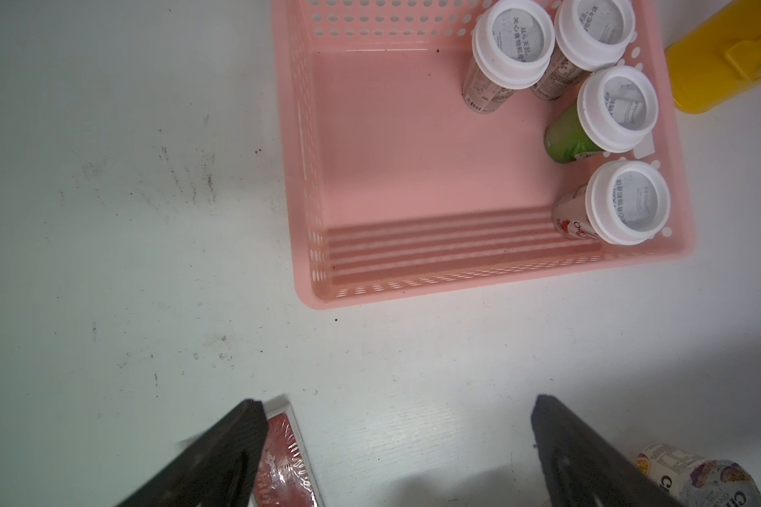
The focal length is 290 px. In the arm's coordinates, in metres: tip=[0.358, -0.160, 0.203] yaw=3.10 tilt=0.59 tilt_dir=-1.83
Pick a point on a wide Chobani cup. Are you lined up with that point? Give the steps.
Wide Chobani cup: at (706, 483)
Where the gripper would land: (374, 324)
Error right in the image ≈ 0.302 m
Error up in the image ≈ -0.133 m
Image right, in the arm's axes = (cos(yaw), sin(yaw)) = (cos(3.10), sin(3.10)) = (-0.999, 0.042)
Image up, in the arm's axes = (-sin(yaw), cos(yaw)) = (-0.042, -0.999)
Move = error right × image right + error up × image up = 0.302 × (-0.999, 0.042) + (-0.133) × (-0.042, -0.999) = (-0.296, 0.146) m
New position = tip + move = (0.358, -0.160) + (-0.296, 0.146) = (0.062, -0.014) m
Length of the move = √((-0.296)² + 0.146²) = 0.330 m
Lined up (within 0.02 m)? 0.330 ≥ 0.02, so no
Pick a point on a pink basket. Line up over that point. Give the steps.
Pink basket: at (424, 185)
Where the gripper would land: (374, 324)
Error right in the image ≈ 0.051 m
Error up in the image ≈ 0.135 m
Image right, in the arm's axes = (cos(yaw), sin(yaw)) = (cos(3.10), sin(3.10)) = (-0.999, 0.042)
Image up, in the arm's axes = (-sin(yaw), cos(yaw)) = (-0.042, -0.999)
Move = error right × image right + error up × image up = 0.051 × (-0.999, 0.042) + 0.135 × (-0.042, -0.999) = (-0.057, -0.133) m
New position = tip + move = (0.358, -0.160) + (-0.057, -0.133) = (0.301, -0.293) m
Length of the move = √((-0.057)² + (-0.133)²) = 0.145 m
Lined up before moving (within 0.02 m)? 0.145 ≥ 0.02, so no
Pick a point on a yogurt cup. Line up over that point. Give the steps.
Yogurt cup: at (615, 210)
Where the gripper would land: (374, 324)
Error right in the image ≈ 0.204 m
Error up in the image ≈ 0.098 m
Image right, in the arm's axes = (cos(yaw), sin(yaw)) = (cos(3.10), sin(3.10)) = (-0.999, 0.042)
Image up, in the arm's axes = (-sin(yaw), cos(yaw)) = (-0.042, -0.999)
Move = error right × image right + error up × image up = 0.204 × (-0.999, 0.042) + 0.098 × (-0.042, -0.999) = (-0.208, -0.089) m
New position = tip + move = (0.358, -0.160) + (-0.208, -0.089) = (0.150, -0.249) m
Length of the move = √((-0.208)² + (-0.089)²) = 0.226 m
Lined up before moving (within 0.02 m)? 0.226 ≥ 0.02, so no
